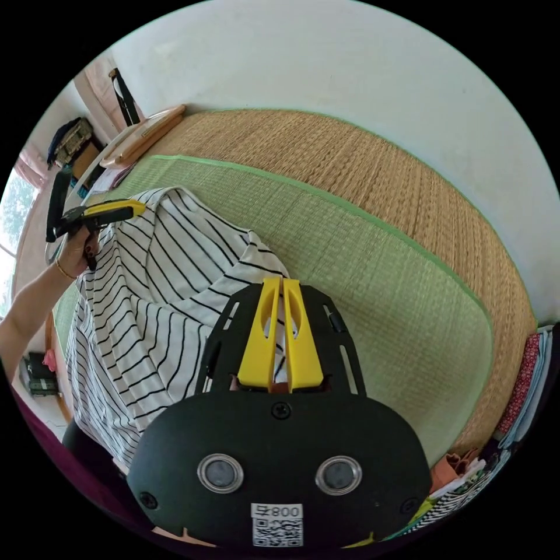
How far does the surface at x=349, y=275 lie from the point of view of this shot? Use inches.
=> The surface at x=349, y=275 sits about 7.5 in away.
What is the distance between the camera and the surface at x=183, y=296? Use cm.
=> The surface at x=183, y=296 sits about 19.6 cm away.
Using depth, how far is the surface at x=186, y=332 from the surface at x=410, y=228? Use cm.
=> Roughly 34.8 cm.
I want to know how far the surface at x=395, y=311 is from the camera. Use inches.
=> Maybe 6.9 in.
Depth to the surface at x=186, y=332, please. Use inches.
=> I'd say 7.0 in.
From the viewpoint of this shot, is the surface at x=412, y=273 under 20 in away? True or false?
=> True.
